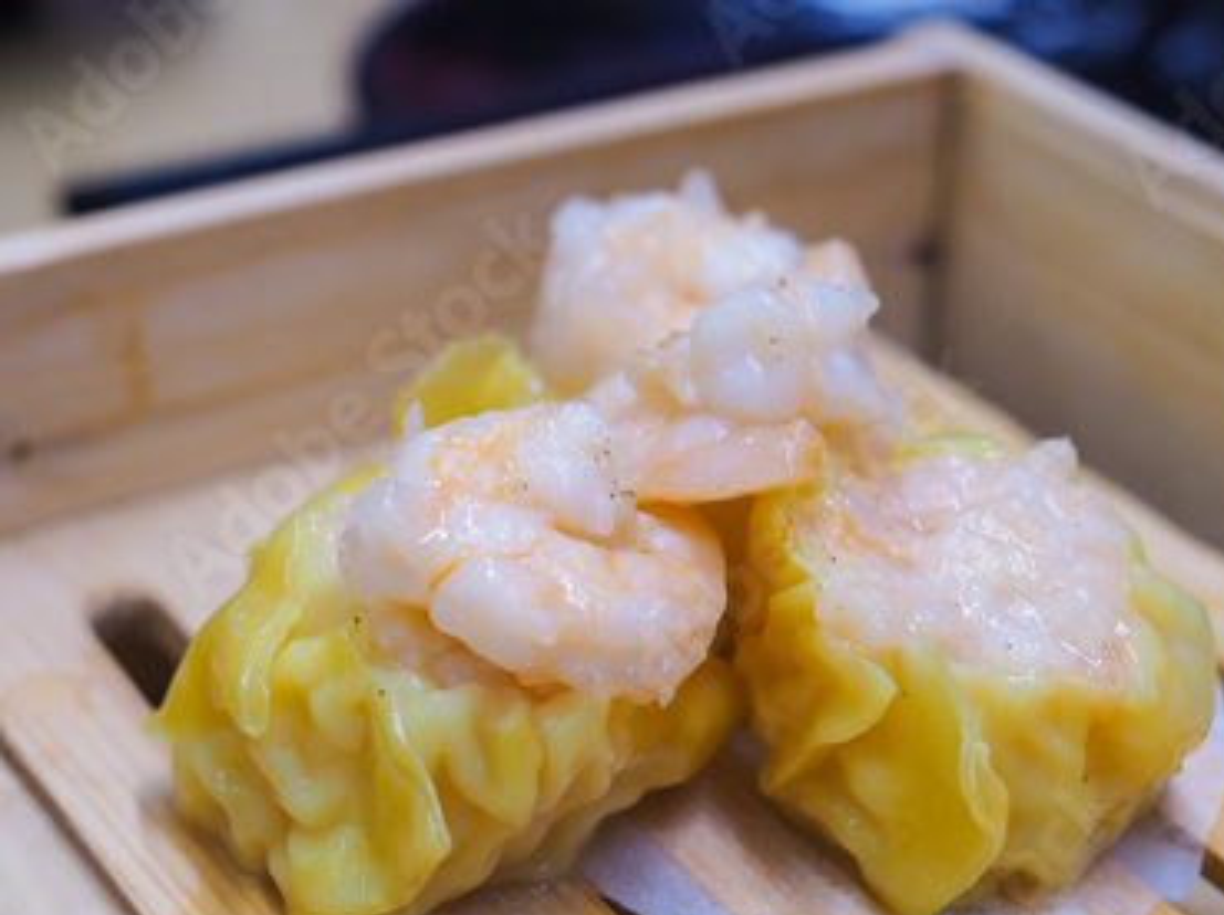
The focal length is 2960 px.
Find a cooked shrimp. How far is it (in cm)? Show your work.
Pixel: (539, 555)
Opposite edges: (369, 485), (714, 628)
Size in the image = sqrt((714 - 369)^2 + (628 - 485)^2) = 373 px
True size ≈ 3.3 cm
Depth = focal length * true size / size in the image = 2960 * 3.3 / 373 = 26.2 cm
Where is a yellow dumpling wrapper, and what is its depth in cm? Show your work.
Pixel: (399, 747)
Opposite edges: (167, 707), (691, 774)
Size in the image = sqrt((691 - 167)^2 + (774 - 707)^2) = 528 px
True size ≈ 4.8 cm
Depth = focal length * true size / size in the image = 2960 * 4.8 / 528 = 26.9 cm
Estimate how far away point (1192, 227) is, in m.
0.352
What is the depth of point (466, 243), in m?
0.356
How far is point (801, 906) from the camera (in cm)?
28.2
